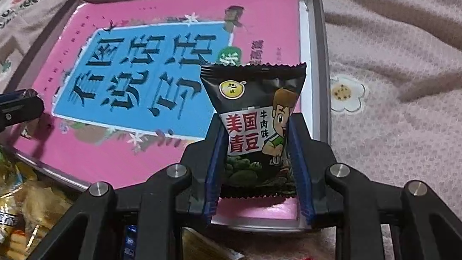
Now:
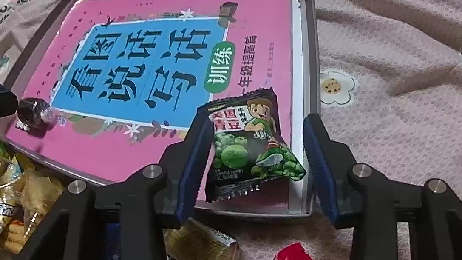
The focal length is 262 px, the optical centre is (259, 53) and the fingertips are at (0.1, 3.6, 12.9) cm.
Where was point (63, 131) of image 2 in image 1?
[65, 139]
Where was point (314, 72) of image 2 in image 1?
[323, 78]
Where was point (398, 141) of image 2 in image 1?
[409, 149]
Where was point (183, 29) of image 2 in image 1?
[187, 34]
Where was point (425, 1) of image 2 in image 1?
[435, 3]
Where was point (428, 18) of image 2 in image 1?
[438, 21]
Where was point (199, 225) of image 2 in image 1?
[205, 241]
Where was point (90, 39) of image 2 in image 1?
[93, 44]
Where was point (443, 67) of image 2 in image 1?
[454, 72]
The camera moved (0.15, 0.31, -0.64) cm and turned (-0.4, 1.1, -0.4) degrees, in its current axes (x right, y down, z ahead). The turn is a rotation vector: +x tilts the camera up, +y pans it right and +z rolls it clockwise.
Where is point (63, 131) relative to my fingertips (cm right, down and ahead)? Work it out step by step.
Same point in image 1: (65, 139)
Lens distortion: too large to triangulate
Depth ≈ 16.8 cm
Right of the camera ≈ -16.6 cm
Down from the camera ≈ 6.6 cm
From the fingertips = (right, down, depth) - fingertips = (-16.6, 6.6, 16.8) - (0.1, 3.6, 12.9) = (-16.7, 3.0, 3.9) cm
Between the fingers? no
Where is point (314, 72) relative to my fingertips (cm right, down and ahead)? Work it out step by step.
Same point in image 1: (323, 78)
Lens distortion: small
Corrected for the turn = (323, 78) rotated by (0.4, -1.1, 0.4) degrees = (317, 76)
Shift in y = 76 - 72 = 4 px, too small to triangulate
Depth ≈ 15.9 cm
Right of the camera = (x - centre x) × depth / focal length = (314 - 259) × 15.9 / 262 = 3.3 cm
Down from the camera = (y - centre y) × depth / focal length = (72 - 53) × 15.9 / 262 = 1.2 cm
From the fingertips = (right, down, depth) - fingertips = (3.3, 1.2, 15.9) - (0.1, 3.6, 12.9) = (3.2, -2.4, 3.0) cm
Between the fingers? no
